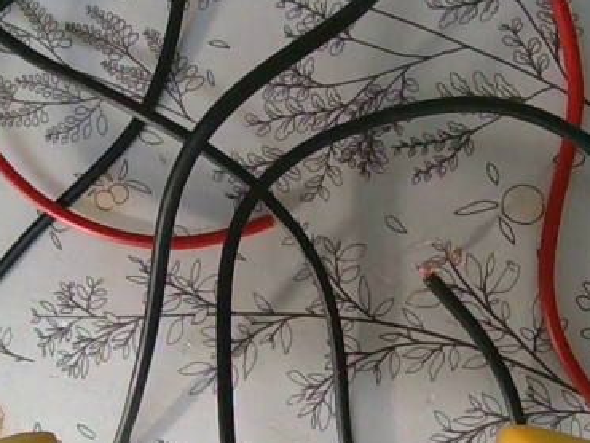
What's the depth to the spot at <429, 370>?
A. 14.1 cm B. 57.2 cm C. 115.2 cm D. 28.4 cm
A. 14.1 cm
how far away is the spot at <405, 250> from the spot at <458, 47>
A. 1.0 cm B. 0.5 cm C. 4.7 cm D. 2.2 cm
C. 4.7 cm
Give the depth of the spot at <187, 249> relative to the camera.
A. 24.0 cm B. 14.7 cm
B. 14.7 cm
What distance separates the spot at <72, 281> from the camera?
A. 7.9 cm B. 15.1 cm
B. 15.1 cm
Can you measure the spot at <316, 309> to the spot at <72, 281>?
A. 6.0 cm B. 3.2 cm
A. 6.0 cm
How far is the spot at <372, 139> from me, looking through this camera?
A. 20.5 cm B. 14.1 cm C. 29.7 cm
B. 14.1 cm
Are the camera and the spot at <458, 47> separated by more than 6 cm?
A. Yes B. No
A. Yes
